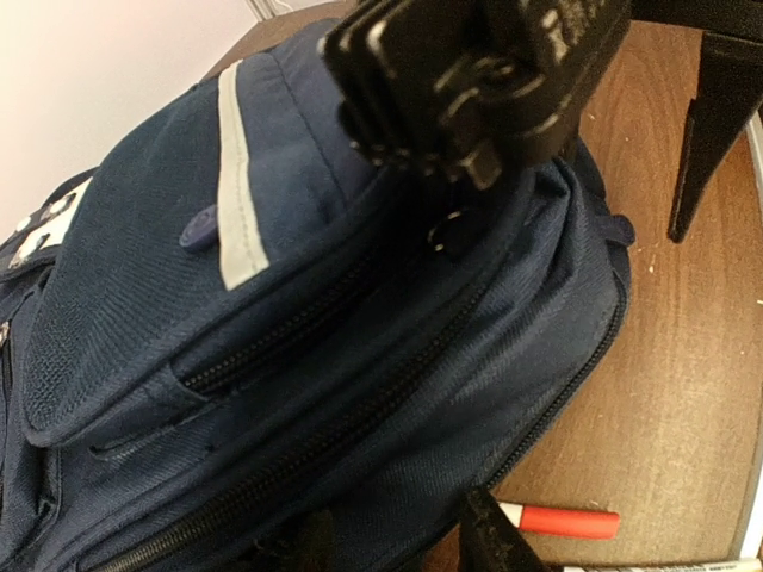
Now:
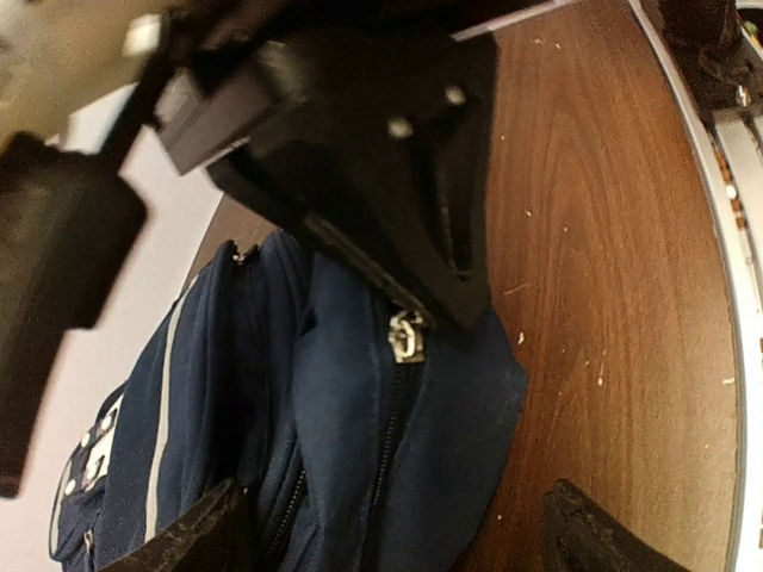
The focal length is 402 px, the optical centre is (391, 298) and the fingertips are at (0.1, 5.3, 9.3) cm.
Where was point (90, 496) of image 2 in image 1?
[20, 272]
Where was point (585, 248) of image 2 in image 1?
[645, 158]
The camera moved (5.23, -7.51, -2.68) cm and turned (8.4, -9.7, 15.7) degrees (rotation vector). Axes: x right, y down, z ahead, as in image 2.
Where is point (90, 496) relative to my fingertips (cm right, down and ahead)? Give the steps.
Same point in image 1: (20, 272)
Lens distortion: too large to triangulate
Estimated depth ≈ 20.7 cm
Right of the camera ≈ -21.6 cm
Down from the camera ≈ 14.2 cm
From the fingertips = (right, down, depth) - fingertips = (-21.6, 14.2, 20.7) - (0.1, 5.3, 9.3) = (-21.7, 8.9, 11.4) cm
Between the fingers? no
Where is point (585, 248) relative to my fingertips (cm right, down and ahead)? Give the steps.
Same point in image 1: (645, 158)
Lens distortion: too large to triangulate
Estimated depth ≈ 22.5 cm
Right of the camera ≈ 11.9 cm
Down from the camera ≈ -3.1 cm
From the fingertips = (right, down, depth) - fingertips = (11.9, -3.1, 22.5) - (0.1, 5.3, 9.3) = (11.8, -8.4, 13.2) cm
Between the fingers? no
